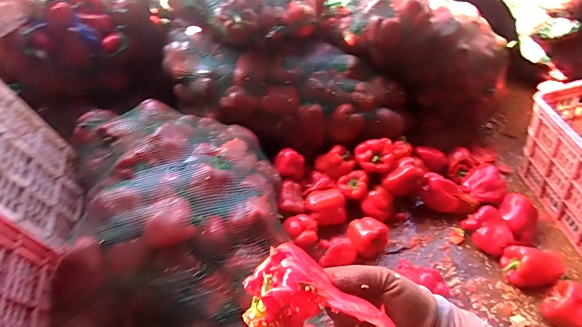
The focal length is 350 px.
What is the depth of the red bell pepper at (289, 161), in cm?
93.6
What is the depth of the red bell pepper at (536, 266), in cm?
80.9
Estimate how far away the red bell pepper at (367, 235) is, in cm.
85.7
